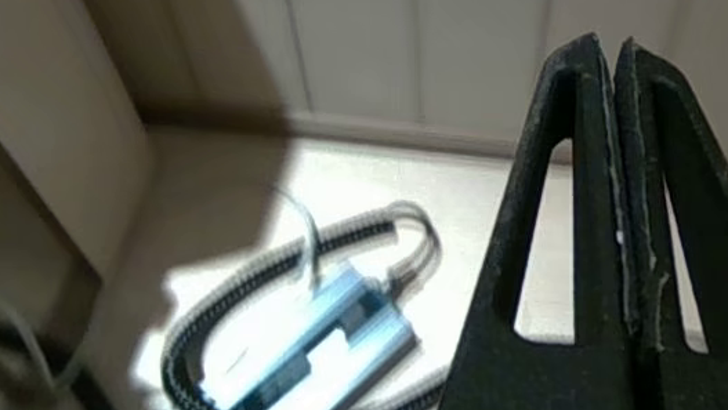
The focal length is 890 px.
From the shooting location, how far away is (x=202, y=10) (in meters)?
0.716

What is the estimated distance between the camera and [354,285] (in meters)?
0.697

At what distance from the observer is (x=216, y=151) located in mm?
838

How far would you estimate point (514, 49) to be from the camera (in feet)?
2.146

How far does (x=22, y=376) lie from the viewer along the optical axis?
0.742 meters

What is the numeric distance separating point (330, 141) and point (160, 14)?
7.25 inches

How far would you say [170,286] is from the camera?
0.778m

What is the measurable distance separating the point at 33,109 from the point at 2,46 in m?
0.059

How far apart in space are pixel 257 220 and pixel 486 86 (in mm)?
231

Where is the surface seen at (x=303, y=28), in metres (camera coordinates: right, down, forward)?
(-0.045, -0.137, 0.700)

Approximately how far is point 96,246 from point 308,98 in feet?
0.665

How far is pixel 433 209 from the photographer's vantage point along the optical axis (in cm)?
77.2

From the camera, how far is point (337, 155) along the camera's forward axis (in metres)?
0.814

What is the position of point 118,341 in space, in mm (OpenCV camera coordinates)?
(-185, 103, 760)

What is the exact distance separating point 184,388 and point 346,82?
0.862 feet

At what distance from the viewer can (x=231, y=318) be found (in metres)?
0.734

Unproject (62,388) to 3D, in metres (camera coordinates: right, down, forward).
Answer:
(-0.218, 0.134, 0.739)

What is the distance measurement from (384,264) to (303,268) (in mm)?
65
